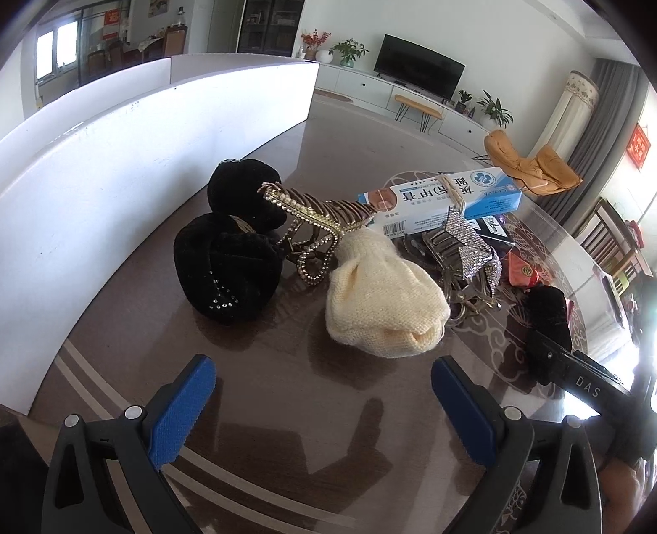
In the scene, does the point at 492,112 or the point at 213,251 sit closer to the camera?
the point at 213,251

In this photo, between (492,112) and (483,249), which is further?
(492,112)

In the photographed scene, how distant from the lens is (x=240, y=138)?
265 mm

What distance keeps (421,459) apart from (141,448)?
15.8 centimetres

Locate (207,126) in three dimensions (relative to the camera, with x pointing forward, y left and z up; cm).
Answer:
(19.5, 10.7, 12.8)

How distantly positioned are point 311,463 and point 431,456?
8.0cm

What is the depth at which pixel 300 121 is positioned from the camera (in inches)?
16.20

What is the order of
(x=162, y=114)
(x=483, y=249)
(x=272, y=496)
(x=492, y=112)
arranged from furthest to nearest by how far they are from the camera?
(x=492, y=112) > (x=483, y=249) > (x=162, y=114) > (x=272, y=496)

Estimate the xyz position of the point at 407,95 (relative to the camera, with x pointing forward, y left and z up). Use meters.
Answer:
(2.695, -1.001, 2.173)

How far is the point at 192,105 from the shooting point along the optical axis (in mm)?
159

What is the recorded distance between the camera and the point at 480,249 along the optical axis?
18.9 centimetres

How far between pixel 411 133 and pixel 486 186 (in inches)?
17.28

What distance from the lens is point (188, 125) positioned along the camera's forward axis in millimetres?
170

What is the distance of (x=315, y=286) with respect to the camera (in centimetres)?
19.8

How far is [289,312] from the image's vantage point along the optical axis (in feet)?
0.593

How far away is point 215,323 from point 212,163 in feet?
0.549

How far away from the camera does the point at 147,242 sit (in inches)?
7.35

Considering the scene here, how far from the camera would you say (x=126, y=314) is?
14.3 cm

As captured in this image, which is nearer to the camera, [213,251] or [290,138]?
[213,251]

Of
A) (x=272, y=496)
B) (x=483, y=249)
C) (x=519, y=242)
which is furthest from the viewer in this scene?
(x=519, y=242)

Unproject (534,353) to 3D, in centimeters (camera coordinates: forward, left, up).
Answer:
(17.4, -18.9, -7.6)

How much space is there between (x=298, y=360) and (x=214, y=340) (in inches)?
2.22

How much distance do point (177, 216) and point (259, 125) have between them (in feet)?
0.529
